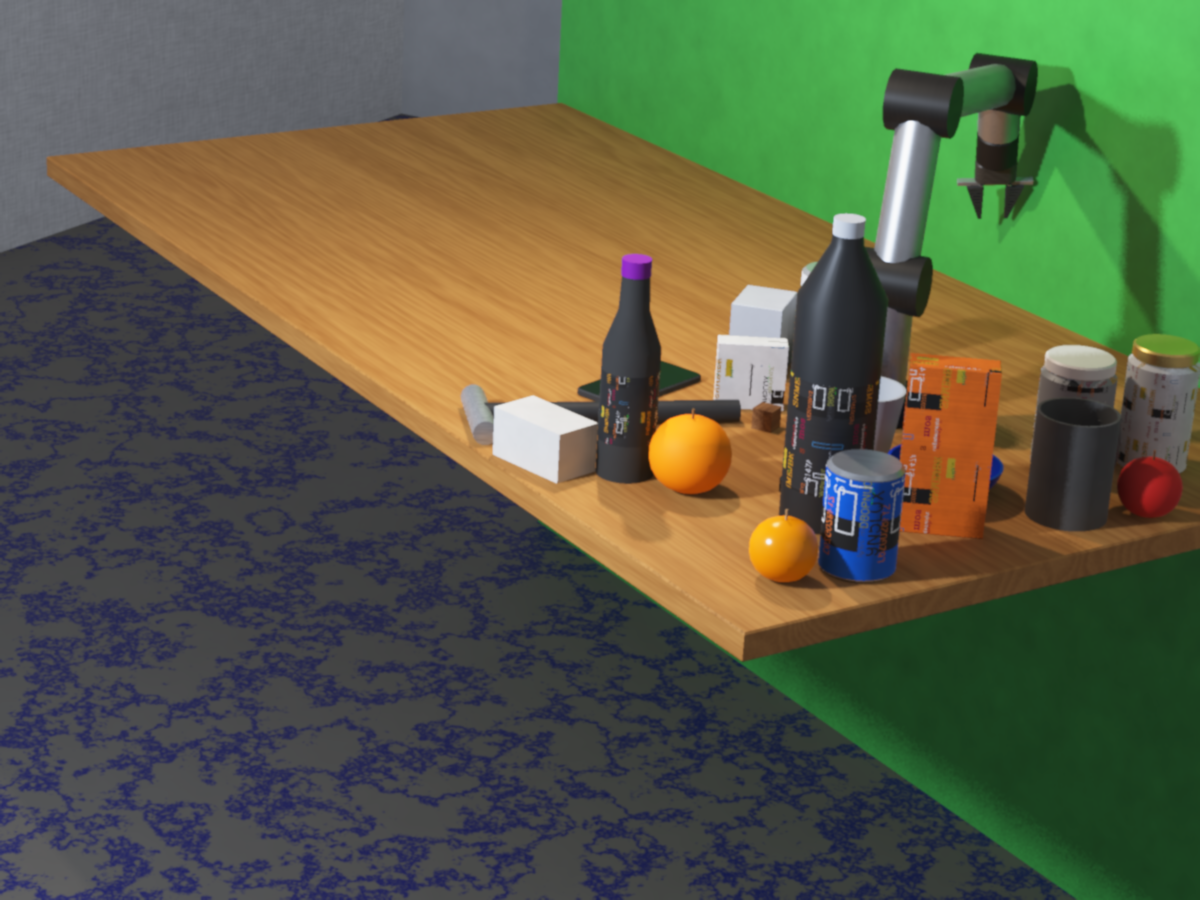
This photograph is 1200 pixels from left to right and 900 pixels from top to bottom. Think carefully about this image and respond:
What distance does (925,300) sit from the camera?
2.752 m

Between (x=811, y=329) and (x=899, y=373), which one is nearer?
(x=811, y=329)

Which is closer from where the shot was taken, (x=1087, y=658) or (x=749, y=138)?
(x=1087, y=658)

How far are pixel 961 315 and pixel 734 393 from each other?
18.66 inches

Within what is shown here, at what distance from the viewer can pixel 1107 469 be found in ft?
8.270

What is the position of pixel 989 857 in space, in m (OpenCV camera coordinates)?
(0.517, 0.541, 3.365)

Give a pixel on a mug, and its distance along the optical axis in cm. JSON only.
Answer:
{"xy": [1072, 463], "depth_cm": 250.6}

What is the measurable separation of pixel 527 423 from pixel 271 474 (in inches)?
76.02

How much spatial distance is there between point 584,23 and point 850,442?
1.647m

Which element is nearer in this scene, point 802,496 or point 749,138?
point 802,496

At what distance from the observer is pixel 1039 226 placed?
3.134 m

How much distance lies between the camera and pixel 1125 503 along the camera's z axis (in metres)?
2.564

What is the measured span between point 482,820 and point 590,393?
2.688ft

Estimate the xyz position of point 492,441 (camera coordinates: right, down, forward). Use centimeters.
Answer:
(-11.3, -0.9, 266.7)

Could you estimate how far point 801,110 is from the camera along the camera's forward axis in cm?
350.8

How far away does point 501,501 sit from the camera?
173.07 inches

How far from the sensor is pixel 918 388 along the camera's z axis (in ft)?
8.048

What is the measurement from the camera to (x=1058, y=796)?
327.8 centimetres
